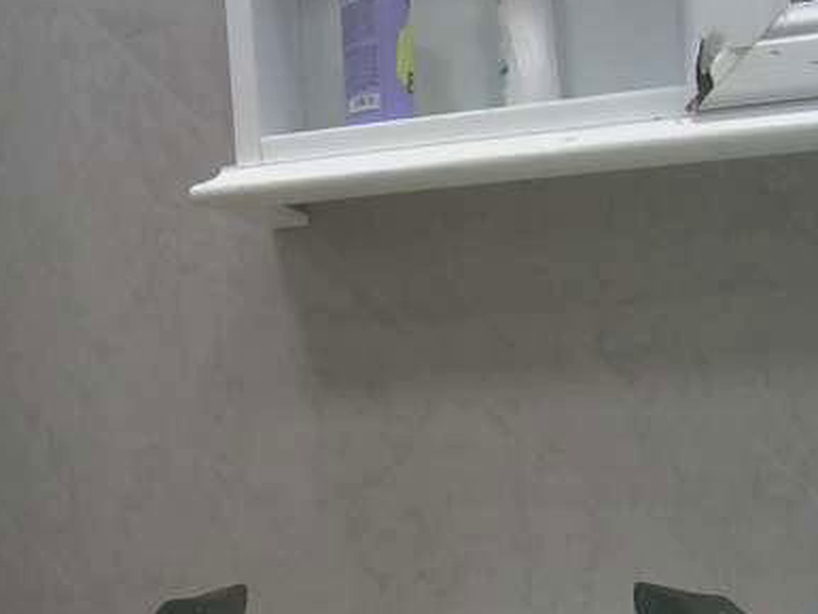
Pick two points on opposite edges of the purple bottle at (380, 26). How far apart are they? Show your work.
Real span ≈ 4.0 cm
Opposite edges: (342, 28), (407, 25)
Apparent span = √((407 - 342)² + (28 - 25)²) = 65 px
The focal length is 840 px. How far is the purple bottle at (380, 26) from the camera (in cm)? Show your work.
Distance = focal length · real span / apparent span = 840 · 4.0 / 65 = 51.7 cm
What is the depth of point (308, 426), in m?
0.622
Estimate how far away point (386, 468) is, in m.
0.612
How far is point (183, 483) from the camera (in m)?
0.649
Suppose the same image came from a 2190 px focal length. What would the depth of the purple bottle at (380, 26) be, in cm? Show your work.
Distance = focal length · real span / apparent span = 2190 · 4.0 / 65 = 134.8 cm
